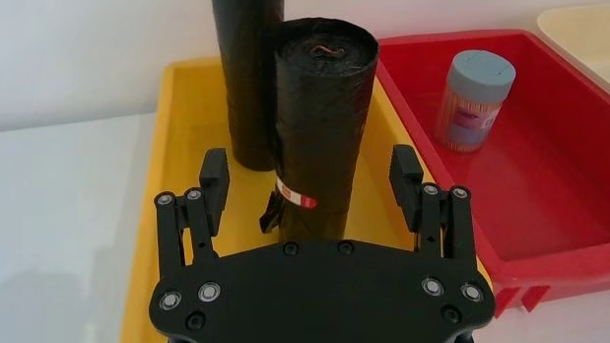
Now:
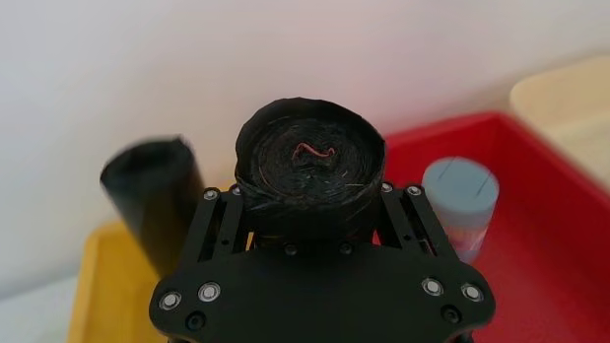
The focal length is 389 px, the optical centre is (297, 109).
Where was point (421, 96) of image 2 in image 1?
[458, 6]
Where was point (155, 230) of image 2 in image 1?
[245, 33]
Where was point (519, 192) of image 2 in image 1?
[529, 101]
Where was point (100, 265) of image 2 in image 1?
[174, 88]
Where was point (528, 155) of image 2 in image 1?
[544, 66]
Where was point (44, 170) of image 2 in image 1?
[134, 7]
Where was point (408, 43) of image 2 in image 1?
out of view
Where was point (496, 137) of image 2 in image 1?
[518, 53]
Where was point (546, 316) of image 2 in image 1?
[533, 187]
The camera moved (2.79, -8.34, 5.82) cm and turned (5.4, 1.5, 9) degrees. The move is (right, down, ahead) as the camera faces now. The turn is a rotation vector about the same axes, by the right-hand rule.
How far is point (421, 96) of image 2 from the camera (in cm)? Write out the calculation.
Same point in image 1: (458, 6)
Lens distortion: small
Corrected for the turn = (458, 6) rotated by (-5.4, -1.5, -9) degrees = (428, 23)
Disparity in y = 23 - 96 = -73 px
Pixels from centre = 23 - 109 = -86 px
Depth = (focal length × move down - pixels from centre × move ahead) / disparity = (389 × (-8.34) - (-86) × 5.82) / (-73) = (-3244.26 - (-500.52)) / (-73) = -2743.74 / (-73) = 37.6 cm
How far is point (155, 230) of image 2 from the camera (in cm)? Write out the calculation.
Same point in image 1: (245, 33)
Lens distortion: small
Corrected for the turn = (245, 33) rotated by (-5.4, -1.5, -9) degrees = (227, 80)
Disparity in y = 80 - 230 = -150 px
Pixels from centre = 80 - 109 = -29 px
Depth = (focal length × move down - pixels from centre × move ahead) / disparity = (389 × (-8.34) - (-29) × 5.82) / (-150) = (-3244.26 - (-168.78)) / (-150) = -3075.48 / (-150) = 20.5 cm
